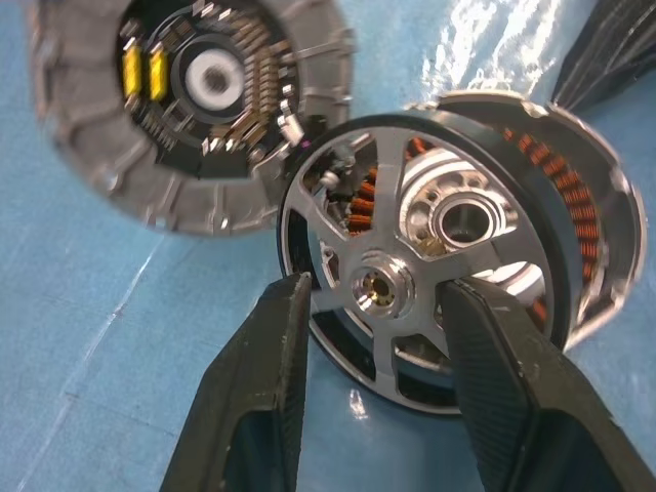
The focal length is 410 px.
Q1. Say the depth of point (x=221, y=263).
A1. Around 6.5 inches.

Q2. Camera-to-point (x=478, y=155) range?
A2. The camera is 3.0 inches from point (x=478, y=155).

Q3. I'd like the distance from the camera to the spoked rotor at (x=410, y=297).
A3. Somewhere near 3.8 inches.

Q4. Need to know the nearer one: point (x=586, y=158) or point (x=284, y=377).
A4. It's point (x=284, y=377).

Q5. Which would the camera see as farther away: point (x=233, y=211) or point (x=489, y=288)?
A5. Point (x=233, y=211) is deeper.

